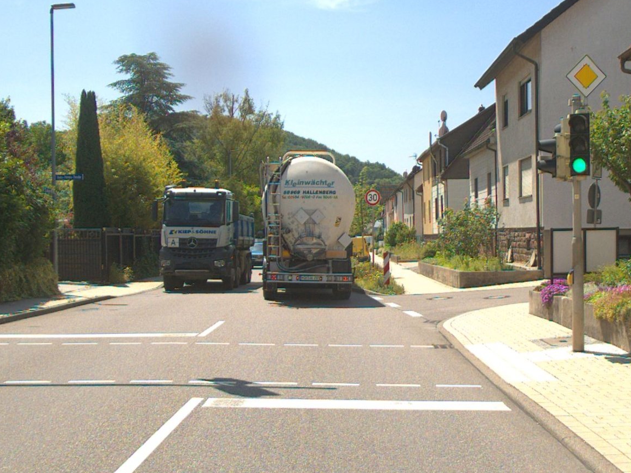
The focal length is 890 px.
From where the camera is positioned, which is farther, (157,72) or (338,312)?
(157,72)

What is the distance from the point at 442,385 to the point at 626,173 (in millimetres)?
12723

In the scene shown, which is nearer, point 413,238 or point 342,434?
point 342,434

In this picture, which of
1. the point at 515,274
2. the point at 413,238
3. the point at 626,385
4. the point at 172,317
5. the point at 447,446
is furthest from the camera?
the point at 413,238

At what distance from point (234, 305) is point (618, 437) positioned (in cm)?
1660

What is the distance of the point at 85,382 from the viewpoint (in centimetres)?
1017

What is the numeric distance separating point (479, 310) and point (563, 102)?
435 inches

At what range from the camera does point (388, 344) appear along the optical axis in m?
14.1

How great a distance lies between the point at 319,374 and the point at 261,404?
2.18 meters

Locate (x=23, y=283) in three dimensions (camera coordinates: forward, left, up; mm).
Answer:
(24117, 7779, -1207)

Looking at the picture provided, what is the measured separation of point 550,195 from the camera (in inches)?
1098

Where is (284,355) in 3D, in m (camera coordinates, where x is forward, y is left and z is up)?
(12.60, 0.44, -1.61)

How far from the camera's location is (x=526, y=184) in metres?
30.8

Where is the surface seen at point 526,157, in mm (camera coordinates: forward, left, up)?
(30792, -7419, 2646)

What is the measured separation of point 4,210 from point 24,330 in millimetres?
5721

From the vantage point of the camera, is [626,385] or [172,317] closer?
[626,385]

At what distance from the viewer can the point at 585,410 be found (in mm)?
7944

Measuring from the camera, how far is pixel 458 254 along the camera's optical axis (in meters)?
35.4

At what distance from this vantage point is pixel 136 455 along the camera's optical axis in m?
6.48

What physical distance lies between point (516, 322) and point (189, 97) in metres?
62.3

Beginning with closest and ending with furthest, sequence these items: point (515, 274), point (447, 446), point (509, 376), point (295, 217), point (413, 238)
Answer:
point (447, 446) → point (509, 376) → point (295, 217) → point (515, 274) → point (413, 238)

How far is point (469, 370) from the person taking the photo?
11132mm

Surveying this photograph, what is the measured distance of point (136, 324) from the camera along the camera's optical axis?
1755 centimetres
